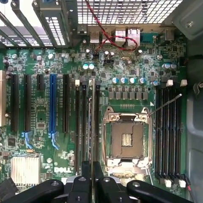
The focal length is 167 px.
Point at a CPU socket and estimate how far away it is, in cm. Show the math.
Pixel: (127, 137)
Edges: (126, 170), (127, 113)
Span in pixels = √((127 - 126)² + (170 - 113)²) = 57 px
True span ≈ 8.7 cm
Distance = focal length × true span / span in pixels = 167 × 8.7 / 57 = 25.5 cm
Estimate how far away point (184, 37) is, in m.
0.258
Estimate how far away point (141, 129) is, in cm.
25.9
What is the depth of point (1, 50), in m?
0.269
